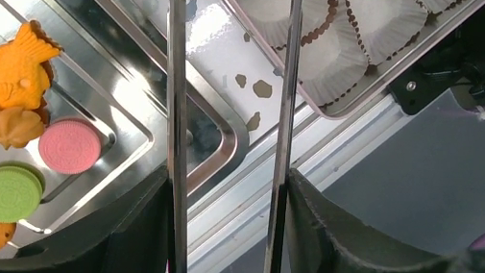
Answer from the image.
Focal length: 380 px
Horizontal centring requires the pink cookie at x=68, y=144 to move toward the right.
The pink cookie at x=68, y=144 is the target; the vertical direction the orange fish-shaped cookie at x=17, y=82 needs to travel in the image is down.
